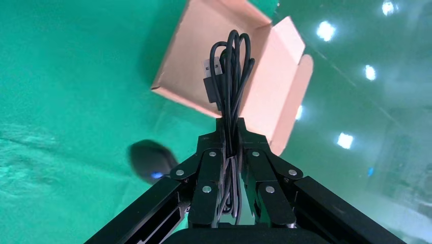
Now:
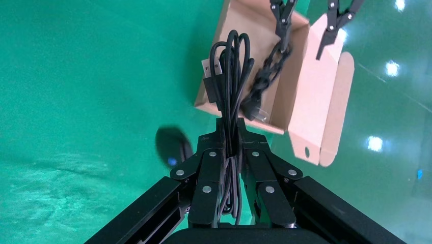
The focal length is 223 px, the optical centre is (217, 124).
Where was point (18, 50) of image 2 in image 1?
out of view
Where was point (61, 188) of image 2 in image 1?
[3, 157]
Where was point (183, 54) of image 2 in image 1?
[142, 38]
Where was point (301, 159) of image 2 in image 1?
hidden
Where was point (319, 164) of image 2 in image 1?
hidden
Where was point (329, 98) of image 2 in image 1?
[285, 96]
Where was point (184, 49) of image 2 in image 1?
[144, 33]
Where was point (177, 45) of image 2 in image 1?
[136, 28]
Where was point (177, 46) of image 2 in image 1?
[136, 29]
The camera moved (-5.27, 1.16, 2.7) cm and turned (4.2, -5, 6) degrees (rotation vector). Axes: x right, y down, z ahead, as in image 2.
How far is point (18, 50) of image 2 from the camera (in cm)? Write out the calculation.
Same point in image 1: out of view, so can't triangulate
Depth ≈ 29.3 cm
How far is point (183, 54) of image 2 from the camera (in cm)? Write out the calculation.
Same point in image 1: (142, 38)
Lens distortion: small
Corrected for the turn = (142, 38) rotated by (-4.2, 5, -6) degrees = (157, 65)
Parallax in x = 157 − 183 = -26 px
Pixels from centre = 157 − 217 = -60 px
Depth = (focal length × move right − pixels from centre × move ahead) / parallax = (223 × (-5.27) − (-60) × 2.7) / (-26) = (-1175.21 − (-162)) / (-26) = -1013.21 / (-26) = 39.0 cm
